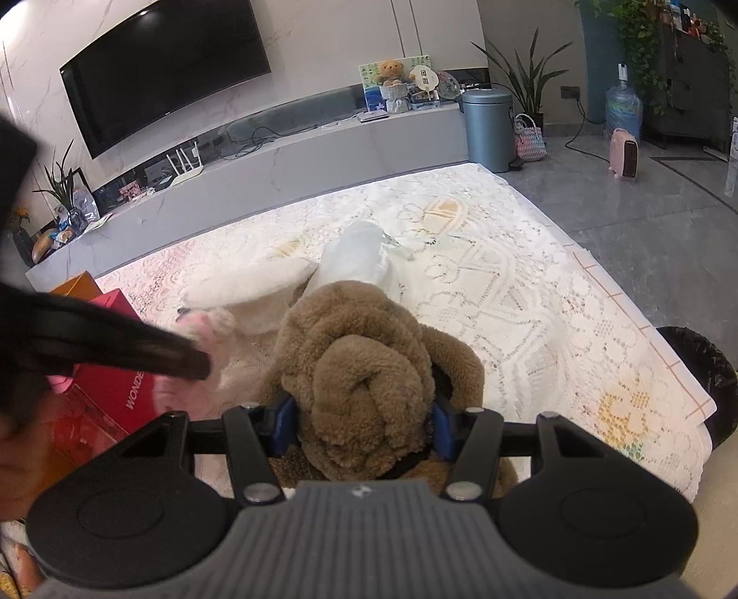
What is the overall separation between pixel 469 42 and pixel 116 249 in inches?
93.00

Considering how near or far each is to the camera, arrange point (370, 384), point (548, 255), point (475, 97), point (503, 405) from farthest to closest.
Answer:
point (475, 97) → point (548, 255) → point (503, 405) → point (370, 384)

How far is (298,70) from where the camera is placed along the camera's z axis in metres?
1.450

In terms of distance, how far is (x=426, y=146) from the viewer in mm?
1569

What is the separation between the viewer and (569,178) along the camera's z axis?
1.309 meters

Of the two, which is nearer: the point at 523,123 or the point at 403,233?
the point at 403,233

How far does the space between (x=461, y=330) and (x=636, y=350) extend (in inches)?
6.02

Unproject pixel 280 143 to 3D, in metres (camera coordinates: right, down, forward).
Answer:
(-0.430, -0.847, 1.566)

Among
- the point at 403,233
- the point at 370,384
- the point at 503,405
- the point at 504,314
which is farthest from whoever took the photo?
the point at 403,233

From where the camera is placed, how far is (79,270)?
168.9 cm

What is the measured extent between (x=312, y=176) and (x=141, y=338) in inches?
65.14

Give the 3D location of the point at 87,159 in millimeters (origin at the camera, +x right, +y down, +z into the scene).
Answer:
(-1735, -943, 1466)

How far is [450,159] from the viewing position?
1.617 m

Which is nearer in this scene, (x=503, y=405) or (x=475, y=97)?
(x=503, y=405)

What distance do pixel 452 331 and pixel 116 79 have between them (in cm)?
208.3

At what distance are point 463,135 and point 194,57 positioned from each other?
144.3 cm

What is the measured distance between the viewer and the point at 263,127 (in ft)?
5.403

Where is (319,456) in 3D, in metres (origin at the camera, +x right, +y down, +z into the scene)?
(-0.015, 0.049, 0.108)

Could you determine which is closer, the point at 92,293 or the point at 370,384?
the point at 370,384

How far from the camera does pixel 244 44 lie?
4.035 feet

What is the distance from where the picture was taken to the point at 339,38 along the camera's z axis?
135.7 centimetres

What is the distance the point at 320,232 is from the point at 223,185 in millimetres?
1403

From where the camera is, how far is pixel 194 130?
5.106 feet
